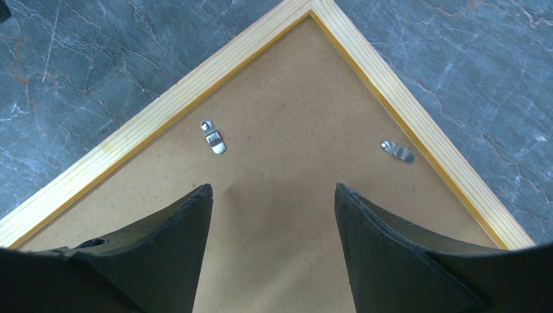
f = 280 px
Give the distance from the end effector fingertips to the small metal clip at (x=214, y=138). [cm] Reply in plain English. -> My estimate: 5.1 cm.
